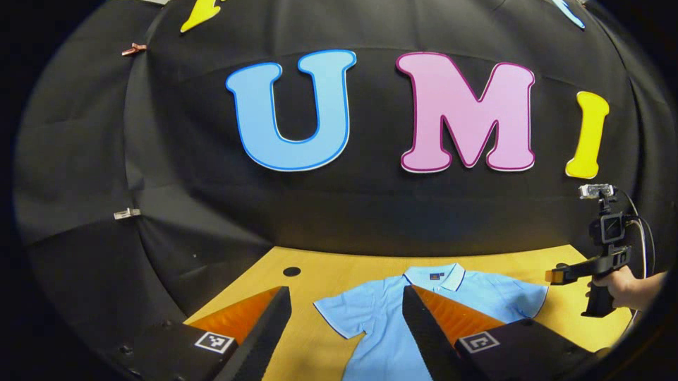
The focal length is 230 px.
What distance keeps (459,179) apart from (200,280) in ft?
2.820

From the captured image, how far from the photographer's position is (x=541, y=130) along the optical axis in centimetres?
37.1

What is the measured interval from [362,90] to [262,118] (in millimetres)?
238

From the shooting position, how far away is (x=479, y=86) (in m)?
0.379

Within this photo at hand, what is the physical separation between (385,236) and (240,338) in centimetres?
55.1

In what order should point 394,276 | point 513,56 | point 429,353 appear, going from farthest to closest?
1. point 394,276
2. point 513,56
3. point 429,353

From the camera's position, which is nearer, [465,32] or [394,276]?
[465,32]

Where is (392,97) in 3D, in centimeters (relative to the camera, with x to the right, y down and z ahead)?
(10.9, -22.2, 43.1)

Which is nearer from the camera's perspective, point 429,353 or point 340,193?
point 429,353

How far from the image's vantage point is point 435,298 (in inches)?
4.75

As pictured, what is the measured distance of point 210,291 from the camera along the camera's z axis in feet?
2.067

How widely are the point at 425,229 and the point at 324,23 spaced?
2.088 ft

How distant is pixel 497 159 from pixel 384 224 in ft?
1.117

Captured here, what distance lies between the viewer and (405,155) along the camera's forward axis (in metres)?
0.472

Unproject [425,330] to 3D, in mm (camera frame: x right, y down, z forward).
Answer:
(45, 86, 94)

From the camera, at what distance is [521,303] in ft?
1.178

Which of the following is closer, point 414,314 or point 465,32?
point 414,314

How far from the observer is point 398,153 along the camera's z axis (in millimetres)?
479

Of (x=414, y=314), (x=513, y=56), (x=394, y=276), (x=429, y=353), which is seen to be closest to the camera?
(x=429, y=353)

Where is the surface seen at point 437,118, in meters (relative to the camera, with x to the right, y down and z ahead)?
(0.206, -0.174, 0.428)

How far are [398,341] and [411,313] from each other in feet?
1.078

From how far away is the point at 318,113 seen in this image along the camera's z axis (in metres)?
0.466

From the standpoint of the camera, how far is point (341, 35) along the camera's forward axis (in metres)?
0.395
